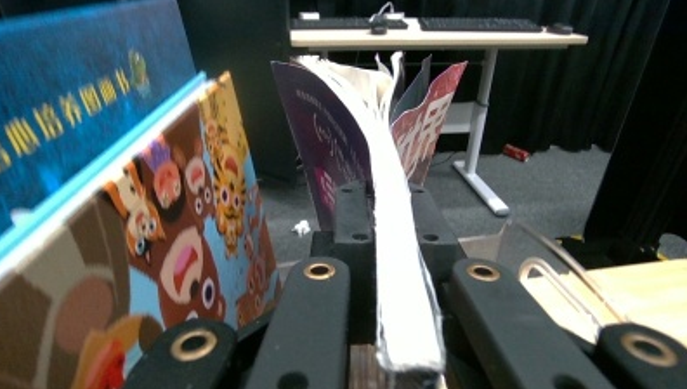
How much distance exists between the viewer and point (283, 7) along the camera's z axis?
1246 mm

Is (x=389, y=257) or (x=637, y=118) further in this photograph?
(x=637, y=118)

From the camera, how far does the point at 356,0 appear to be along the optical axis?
1659 mm

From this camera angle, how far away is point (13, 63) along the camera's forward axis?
86mm

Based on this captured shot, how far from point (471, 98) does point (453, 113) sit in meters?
0.114

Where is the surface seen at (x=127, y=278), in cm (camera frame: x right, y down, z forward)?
(-5.9, 2.3, 10.2)

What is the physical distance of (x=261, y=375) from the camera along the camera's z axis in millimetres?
51

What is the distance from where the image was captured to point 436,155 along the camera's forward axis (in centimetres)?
214.5

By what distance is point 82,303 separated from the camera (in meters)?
0.086

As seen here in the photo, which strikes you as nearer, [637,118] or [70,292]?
[70,292]

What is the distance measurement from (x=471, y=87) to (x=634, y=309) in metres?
1.559

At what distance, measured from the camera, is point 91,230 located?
9.0cm

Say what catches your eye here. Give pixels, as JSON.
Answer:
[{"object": "paperback", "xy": [391, 157]}]

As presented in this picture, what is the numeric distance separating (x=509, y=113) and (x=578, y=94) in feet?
1.406

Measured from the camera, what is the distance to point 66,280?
8.2 cm

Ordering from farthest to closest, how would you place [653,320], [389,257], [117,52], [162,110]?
[653,320] → [162,110] → [117,52] → [389,257]

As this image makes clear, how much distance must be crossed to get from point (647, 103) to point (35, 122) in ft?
4.766

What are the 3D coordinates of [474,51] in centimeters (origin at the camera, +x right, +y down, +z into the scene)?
(59.2, -64.7, 169.2)
